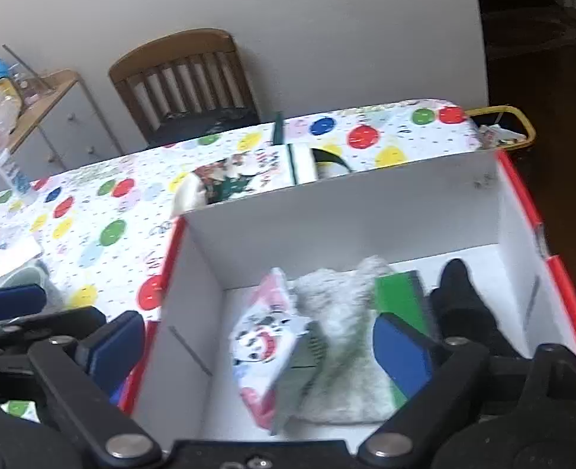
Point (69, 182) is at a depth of 29.3 inches.
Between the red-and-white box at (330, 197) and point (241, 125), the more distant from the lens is point (241, 125).
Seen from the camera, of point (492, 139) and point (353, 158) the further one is point (492, 139).
